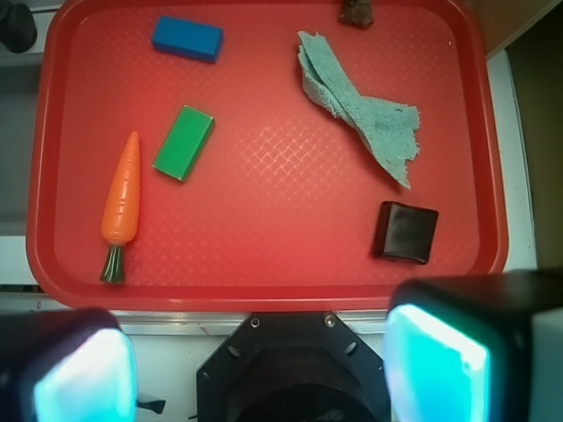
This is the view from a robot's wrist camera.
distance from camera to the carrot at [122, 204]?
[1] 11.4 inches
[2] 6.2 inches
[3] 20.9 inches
[1] 11.4 inches
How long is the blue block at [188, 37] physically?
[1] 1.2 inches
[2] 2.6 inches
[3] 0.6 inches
[2] 2.6 inches
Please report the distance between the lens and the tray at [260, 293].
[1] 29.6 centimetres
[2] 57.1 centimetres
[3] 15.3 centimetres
[1] 29.6 centimetres
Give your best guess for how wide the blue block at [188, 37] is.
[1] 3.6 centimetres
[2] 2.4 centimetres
[1] 3.6 centimetres
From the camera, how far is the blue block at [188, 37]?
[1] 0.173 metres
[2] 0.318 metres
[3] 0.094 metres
[2] 0.318 metres
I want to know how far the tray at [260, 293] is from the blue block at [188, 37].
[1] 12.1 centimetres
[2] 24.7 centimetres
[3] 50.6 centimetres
[2] 24.7 centimetres
